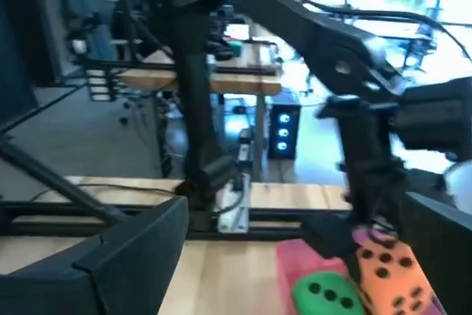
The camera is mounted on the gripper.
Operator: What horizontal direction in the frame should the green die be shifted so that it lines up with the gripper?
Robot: Left
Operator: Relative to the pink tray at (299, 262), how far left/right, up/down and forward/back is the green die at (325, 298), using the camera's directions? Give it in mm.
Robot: Right by 25 mm, then down by 15 mm, then back by 92 mm
